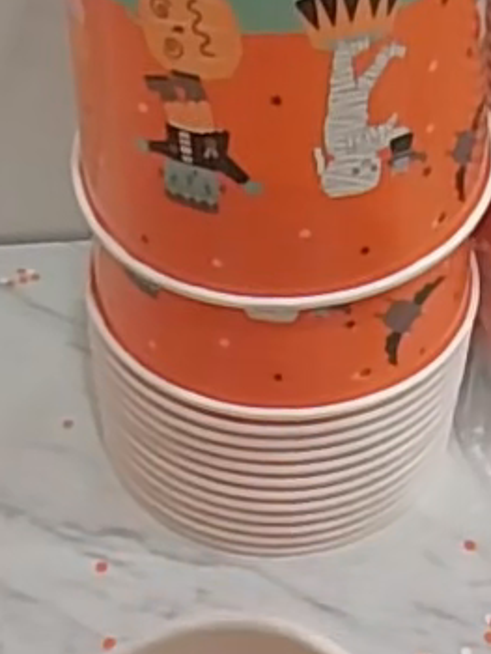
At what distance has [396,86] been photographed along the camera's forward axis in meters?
0.339

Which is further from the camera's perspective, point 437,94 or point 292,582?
point 292,582

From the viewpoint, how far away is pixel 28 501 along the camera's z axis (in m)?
0.507

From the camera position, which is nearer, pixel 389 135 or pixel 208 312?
pixel 389 135

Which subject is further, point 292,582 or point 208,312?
point 292,582

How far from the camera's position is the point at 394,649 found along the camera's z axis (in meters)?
0.458

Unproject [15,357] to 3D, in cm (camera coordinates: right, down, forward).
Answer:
(-11.2, 1.5, 56.2)

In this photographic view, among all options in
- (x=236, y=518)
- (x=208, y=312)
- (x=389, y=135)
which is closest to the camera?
(x=389, y=135)

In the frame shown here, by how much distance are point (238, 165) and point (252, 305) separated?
6.1 cm

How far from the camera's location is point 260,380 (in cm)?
41.5

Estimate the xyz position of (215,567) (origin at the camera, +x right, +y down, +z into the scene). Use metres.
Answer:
(-0.012, 0.101, 0.485)

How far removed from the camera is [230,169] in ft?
1.153

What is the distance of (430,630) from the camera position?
0.464 metres

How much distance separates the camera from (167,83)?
13.26 inches

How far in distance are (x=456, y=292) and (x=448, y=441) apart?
10.5cm

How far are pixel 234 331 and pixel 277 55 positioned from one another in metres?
0.116

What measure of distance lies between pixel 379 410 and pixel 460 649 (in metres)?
0.106

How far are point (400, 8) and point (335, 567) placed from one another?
25.7 centimetres

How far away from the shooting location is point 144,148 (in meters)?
0.362

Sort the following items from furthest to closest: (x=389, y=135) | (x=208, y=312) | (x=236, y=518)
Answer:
1. (x=236, y=518)
2. (x=208, y=312)
3. (x=389, y=135)

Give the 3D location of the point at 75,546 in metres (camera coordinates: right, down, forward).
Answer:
(-0.072, 0.093, 0.491)

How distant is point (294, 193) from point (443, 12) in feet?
0.240

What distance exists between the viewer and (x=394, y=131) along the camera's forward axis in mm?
350
